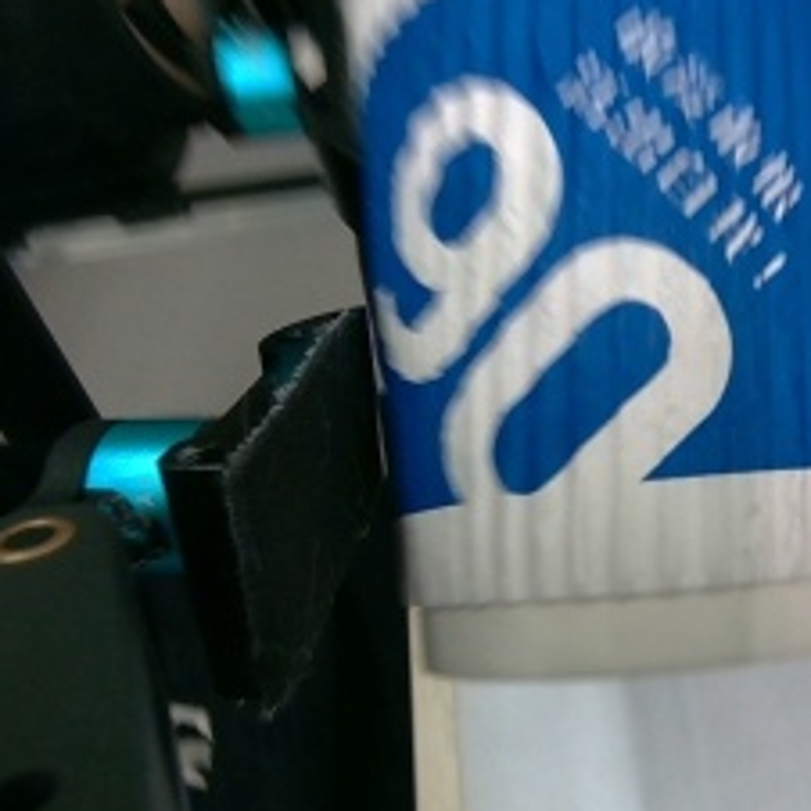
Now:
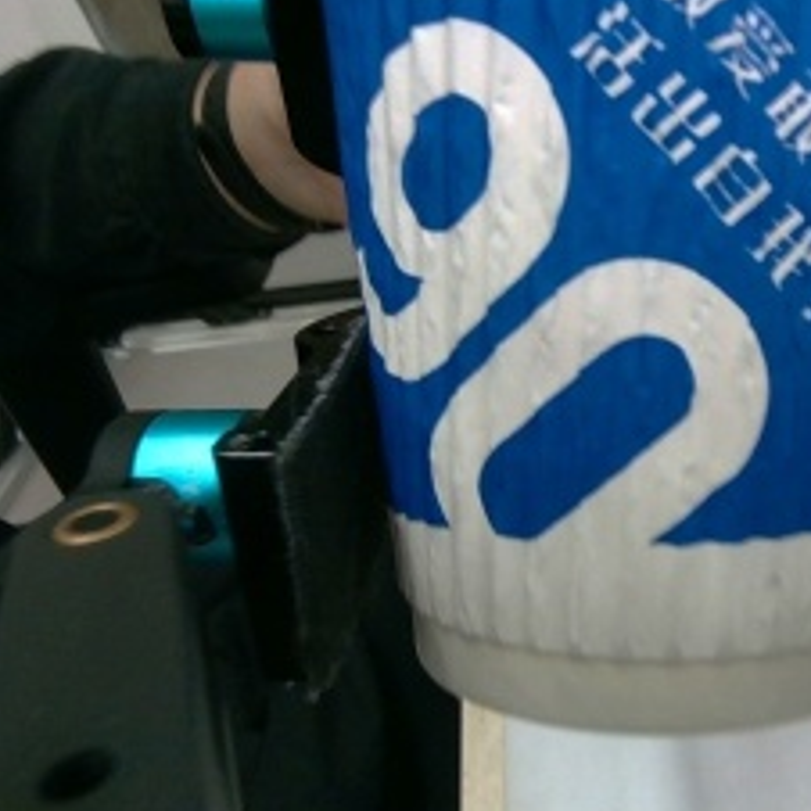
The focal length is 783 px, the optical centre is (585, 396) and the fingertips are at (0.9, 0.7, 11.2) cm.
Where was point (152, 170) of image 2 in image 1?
[68, 35]
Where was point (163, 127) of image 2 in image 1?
out of view
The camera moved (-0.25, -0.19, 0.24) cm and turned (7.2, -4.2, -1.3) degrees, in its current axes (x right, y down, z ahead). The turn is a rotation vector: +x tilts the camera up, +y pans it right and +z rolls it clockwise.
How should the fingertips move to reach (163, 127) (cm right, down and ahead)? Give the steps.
In image 1: out of view, so can't triangulate
Depth by eye ≈ 25.9 cm
Right of the camera ≈ -14.1 cm
Down from the camera ≈ -9.0 cm
From the fingertips = (right, down, depth) - fingertips = (-14.1, -9.0, 25.9) - (0.9, 0.7, 11.2) = (-15.0, -9.7, 14.7) cm
Between the fingers? no
